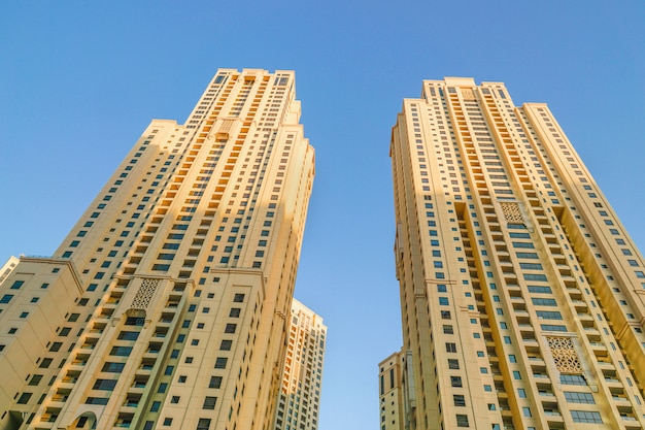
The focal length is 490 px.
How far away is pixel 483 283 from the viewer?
65.4m

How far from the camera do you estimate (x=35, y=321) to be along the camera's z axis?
5325 centimetres

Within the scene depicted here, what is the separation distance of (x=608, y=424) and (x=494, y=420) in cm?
1088

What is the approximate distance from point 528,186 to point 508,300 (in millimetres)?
25780

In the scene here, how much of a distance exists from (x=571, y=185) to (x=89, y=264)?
71.3m

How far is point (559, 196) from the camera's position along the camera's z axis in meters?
76.2

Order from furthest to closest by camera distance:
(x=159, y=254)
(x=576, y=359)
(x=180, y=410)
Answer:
(x=159, y=254) > (x=576, y=359) > (x=180, y=410)

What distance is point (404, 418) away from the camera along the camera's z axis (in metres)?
61.3

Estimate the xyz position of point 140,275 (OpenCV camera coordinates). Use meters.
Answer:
(-22.99, 7.69, 62.47)

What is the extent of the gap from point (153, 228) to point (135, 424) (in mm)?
31844

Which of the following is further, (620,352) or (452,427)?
(620,352)

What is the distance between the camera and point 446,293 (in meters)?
60.5

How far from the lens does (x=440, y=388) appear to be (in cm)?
5000

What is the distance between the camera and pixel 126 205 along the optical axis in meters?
76.2

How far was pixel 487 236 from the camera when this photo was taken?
69688 millimetres

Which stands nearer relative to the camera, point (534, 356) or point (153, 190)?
point (534, 356)

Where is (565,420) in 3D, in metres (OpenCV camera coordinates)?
(23.63, 19.97, 48.12)

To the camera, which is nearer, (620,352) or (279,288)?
(620,352)

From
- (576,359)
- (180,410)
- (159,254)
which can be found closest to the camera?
(180,410)

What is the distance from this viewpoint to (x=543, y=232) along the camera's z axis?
235 ft

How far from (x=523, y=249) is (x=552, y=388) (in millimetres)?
21755

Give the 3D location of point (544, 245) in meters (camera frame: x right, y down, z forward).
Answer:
(30.31, 4.22, 67.44)

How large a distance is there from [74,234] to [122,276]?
37.4 feet
